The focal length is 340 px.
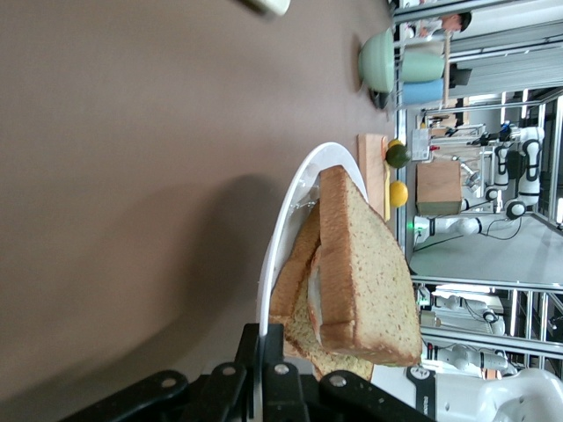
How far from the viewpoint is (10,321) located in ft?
0.393

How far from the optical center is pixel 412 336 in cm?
21.2

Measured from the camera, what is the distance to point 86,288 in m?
0.146

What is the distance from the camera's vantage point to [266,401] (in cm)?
9.4

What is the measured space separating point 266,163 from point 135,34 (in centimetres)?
15.5

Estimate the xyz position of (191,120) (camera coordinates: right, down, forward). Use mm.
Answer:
(-57, -58, 208)

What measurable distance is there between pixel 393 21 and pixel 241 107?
1.143 metres

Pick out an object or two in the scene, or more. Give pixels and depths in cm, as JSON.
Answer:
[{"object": "top slice", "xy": [366, 264], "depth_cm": 18.5}]

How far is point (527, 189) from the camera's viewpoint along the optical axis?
207.9 centimetres

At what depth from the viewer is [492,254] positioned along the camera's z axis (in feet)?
7.298

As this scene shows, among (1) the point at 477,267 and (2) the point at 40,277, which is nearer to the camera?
(2) the point at 40,277

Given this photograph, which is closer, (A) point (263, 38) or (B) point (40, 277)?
(B) point (40, 277)

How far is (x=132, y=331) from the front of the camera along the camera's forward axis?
0.168 meters

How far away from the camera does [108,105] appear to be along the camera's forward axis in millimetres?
155

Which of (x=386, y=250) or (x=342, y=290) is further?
(x=386, y=250)

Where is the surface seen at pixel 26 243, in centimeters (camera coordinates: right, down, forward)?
(-9.5, 1.0, 12.4)

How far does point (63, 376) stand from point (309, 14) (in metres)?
0.423

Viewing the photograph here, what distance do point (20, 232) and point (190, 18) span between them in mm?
158
